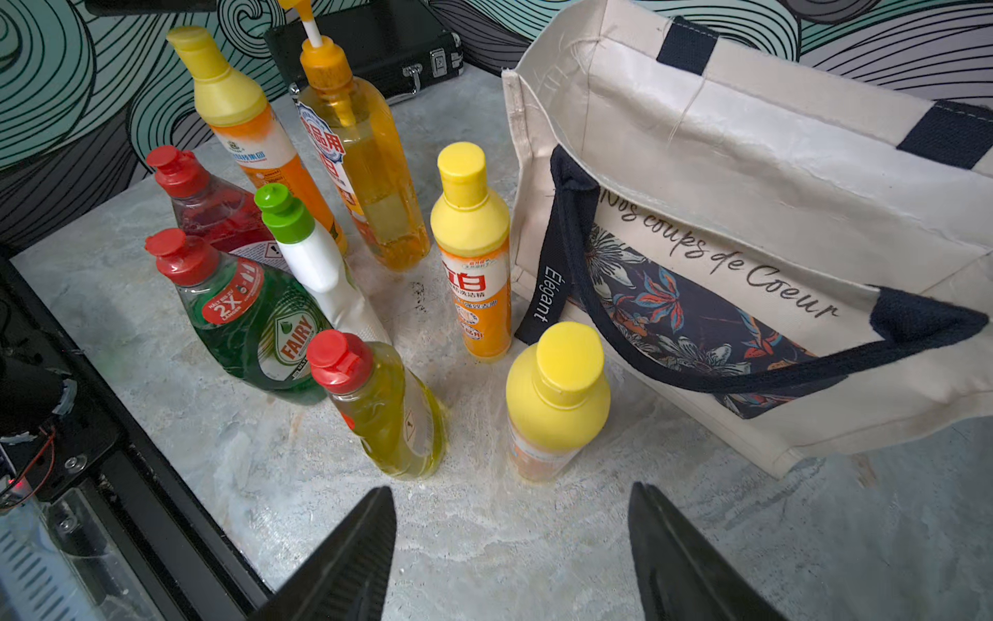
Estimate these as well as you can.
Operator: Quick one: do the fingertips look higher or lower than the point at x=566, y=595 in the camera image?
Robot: Higher
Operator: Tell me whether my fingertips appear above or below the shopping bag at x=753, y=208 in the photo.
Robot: Below
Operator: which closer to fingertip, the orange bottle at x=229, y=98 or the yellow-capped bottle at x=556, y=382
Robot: The yellow-capped bottle
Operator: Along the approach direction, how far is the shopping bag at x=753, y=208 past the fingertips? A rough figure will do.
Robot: Roughly 25 cm
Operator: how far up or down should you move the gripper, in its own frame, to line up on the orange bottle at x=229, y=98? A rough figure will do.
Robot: Up: 10 cm
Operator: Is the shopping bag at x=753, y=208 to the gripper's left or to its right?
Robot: Right
